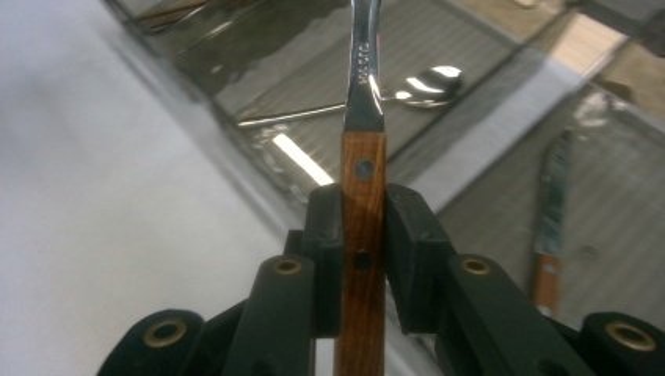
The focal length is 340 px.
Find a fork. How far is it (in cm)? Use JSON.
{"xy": [363, 195], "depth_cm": 8.4}
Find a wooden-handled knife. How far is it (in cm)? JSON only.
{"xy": [549, 227], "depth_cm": 23.8}
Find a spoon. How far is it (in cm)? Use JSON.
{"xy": [427, 85], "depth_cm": 29.6}
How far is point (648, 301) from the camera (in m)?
0.216
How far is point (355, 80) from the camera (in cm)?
8.6
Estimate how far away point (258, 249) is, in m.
0.245
